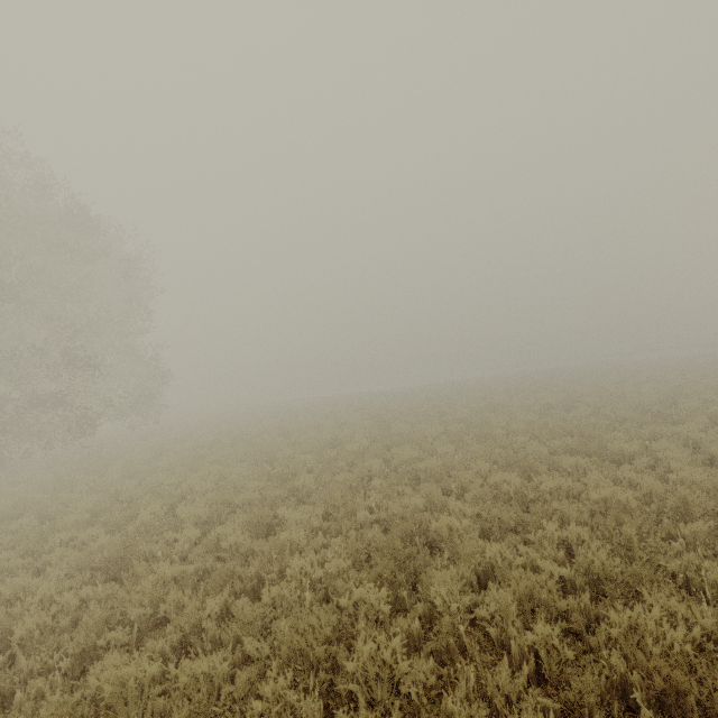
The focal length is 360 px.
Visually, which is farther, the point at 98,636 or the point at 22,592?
the point at 22,592

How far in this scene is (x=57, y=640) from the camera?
4.69 m

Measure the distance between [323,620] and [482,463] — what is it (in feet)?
19.8

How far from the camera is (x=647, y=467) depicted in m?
8.49

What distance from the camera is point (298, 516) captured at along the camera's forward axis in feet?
24.7

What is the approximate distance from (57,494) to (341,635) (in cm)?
1274

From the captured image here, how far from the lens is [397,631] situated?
13.7ft

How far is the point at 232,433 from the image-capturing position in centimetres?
2245

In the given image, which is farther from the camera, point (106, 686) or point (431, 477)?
point (431, 477)

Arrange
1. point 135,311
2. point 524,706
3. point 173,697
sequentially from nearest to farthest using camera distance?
point 524,706
point 173,697
point 135,311

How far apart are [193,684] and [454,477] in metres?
7.90

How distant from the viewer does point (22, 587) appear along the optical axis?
5.83m

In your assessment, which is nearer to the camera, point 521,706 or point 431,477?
point 521,706

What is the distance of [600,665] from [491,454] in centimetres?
678

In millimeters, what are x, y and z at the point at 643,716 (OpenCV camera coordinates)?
(2369, 2976, 2990)

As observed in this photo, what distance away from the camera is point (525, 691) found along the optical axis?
3357mm

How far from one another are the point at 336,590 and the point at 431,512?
3.01m

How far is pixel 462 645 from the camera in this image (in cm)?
409

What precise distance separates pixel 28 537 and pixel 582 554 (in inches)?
467

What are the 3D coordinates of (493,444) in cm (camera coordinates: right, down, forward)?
(452, 289, 1210)

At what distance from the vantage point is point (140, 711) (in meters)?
3.60

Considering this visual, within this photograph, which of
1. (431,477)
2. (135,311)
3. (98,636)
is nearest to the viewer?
(98,636)
